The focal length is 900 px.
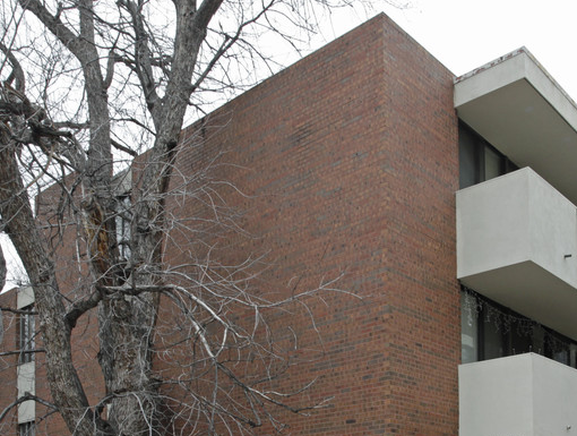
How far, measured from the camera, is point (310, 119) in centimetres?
1513

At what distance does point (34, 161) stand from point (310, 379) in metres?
5.36

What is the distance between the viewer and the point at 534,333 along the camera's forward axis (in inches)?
710

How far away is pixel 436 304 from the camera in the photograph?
14.2m

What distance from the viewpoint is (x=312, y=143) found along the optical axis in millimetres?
14962

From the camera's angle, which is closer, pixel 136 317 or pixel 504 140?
pixel 136 317

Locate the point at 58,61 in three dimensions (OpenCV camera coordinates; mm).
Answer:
(-3432, -2315, 13591)

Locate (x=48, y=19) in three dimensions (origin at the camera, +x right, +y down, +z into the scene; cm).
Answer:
(-397, -325, 1510)

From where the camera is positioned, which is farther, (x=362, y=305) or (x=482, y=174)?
(x=482, y=174)

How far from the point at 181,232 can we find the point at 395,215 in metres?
5.24

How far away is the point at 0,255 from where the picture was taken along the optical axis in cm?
1464

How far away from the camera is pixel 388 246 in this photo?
13.3 metres

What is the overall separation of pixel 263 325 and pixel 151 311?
1.90 metres

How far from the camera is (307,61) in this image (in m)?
15.5

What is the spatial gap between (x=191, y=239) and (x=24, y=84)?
4.25m

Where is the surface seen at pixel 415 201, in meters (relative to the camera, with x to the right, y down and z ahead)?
(1.99, -0.26, 14.13)

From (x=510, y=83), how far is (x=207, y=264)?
19.3 feet

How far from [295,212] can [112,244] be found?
10.0 ft

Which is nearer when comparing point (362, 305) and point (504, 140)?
point (362, 305)

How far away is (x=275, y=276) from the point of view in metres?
15.1

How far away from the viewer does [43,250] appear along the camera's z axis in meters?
14.2
